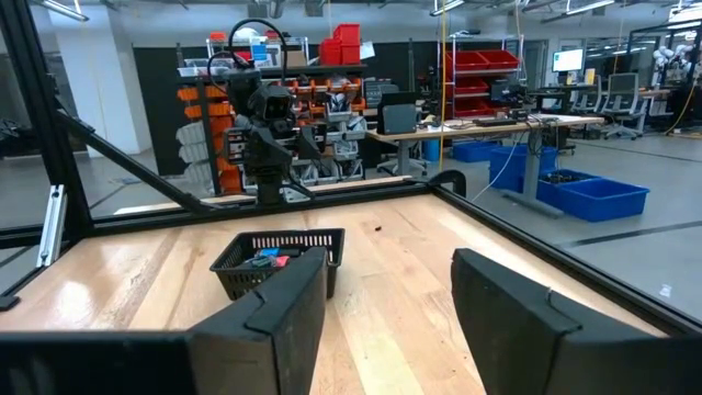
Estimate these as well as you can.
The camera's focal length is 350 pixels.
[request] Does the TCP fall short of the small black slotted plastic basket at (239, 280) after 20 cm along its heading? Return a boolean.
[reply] True
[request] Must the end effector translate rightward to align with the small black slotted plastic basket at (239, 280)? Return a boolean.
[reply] False
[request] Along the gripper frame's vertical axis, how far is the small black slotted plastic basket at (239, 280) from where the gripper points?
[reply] Down 18.5 cm
